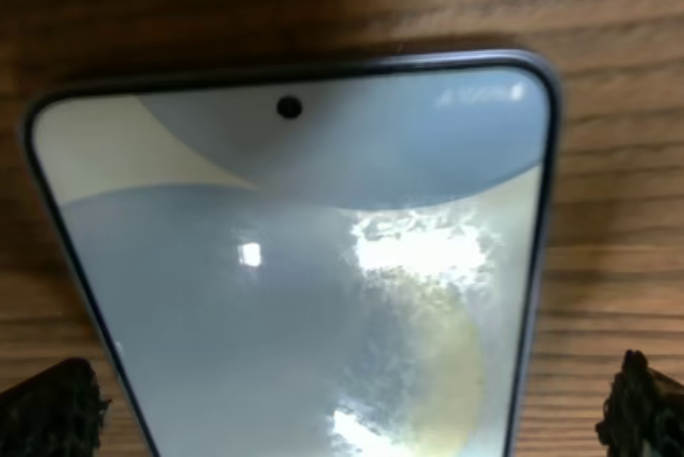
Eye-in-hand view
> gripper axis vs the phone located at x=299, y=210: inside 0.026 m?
No
